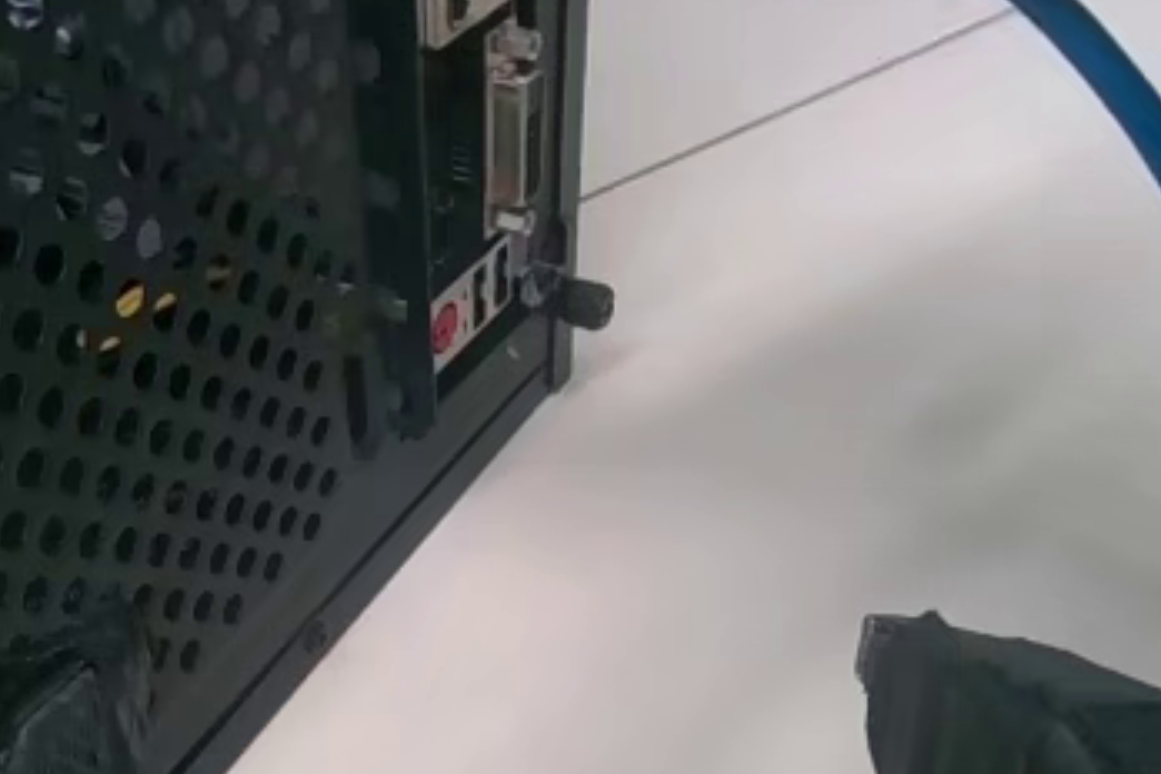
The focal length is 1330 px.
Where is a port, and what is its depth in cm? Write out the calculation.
Pixel: (515, 115)
Opposite edges: (515, 25), (515, 228)
Apparent size = 228 - 25 = 203 px
Actual size ≈ 3.5 cm
Distance = focal length · actual size / apparent size = 1330 · 3.5 / 203 = 22.9 cm
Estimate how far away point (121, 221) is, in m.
0.152
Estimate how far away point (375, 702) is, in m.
0.225
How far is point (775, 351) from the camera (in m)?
0.284
